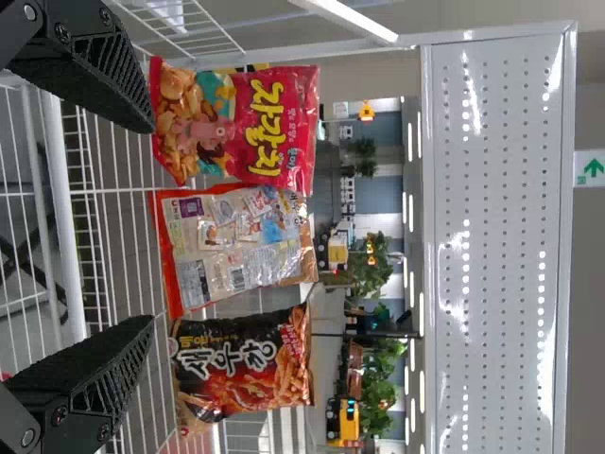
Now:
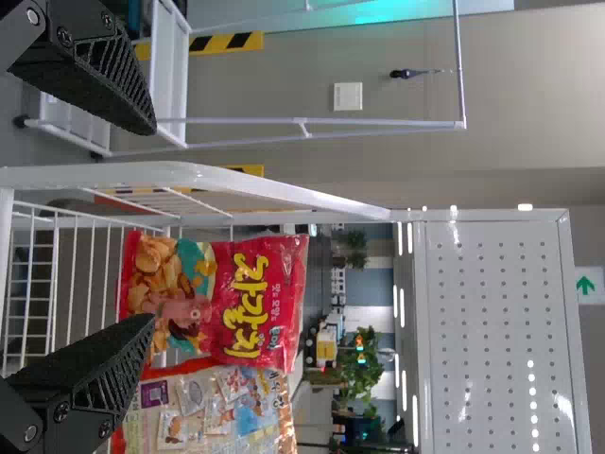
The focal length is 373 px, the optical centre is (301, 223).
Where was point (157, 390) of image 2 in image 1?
[193, 204]
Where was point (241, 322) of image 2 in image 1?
[262, 139]
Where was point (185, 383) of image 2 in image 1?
[216, 201]
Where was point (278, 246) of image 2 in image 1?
[291, 74]
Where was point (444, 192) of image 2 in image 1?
hidden
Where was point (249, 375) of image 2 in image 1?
[271, 196]
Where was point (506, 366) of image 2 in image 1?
[503, 176]
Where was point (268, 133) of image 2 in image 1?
[271, 16]
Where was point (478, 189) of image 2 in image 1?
hidden
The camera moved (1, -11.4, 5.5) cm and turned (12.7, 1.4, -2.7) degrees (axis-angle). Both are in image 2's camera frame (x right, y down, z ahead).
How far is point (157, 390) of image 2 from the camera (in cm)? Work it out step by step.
Same point in image 1: (193, 204)
Lens distortion: small
With the camera's turn undone = (193, 204) rotated by (-12.7, -1.4, 2.7) degrees = (181, 282)
Disparity in y = 282 - 390 = -108 px
Pixels from centre = 282 - 223 = 59 px
Depth = (focal length * move down - pixels from centre * move ahead) / disparity = (373 * (-11.4) - 59 * 5.5) / (-108) = (-4252.2 - 324.5) / (-108) = -4576.7 / (-108) = 42.4 cm
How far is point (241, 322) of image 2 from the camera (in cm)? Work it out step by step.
Same point in image 1: (262, 139)
Lens distortion: small
With the camera's turn undone = (262, 139) rotated by (-12.7, -1.4, 2.7) degrees = (256, 221)
Disparity in y = 221 - 322 = -101 px
Pixels from centre = 221 - 223 = -2 px
Depth = (focal length * move down - pixels from centre * move ahead) / disparity = (373 * (-11.4) - (-2) * 5.5) / (-101) = (-4252.2 - (-11)) / (-101) = -4241.2 / (-101) = 42.0 cm
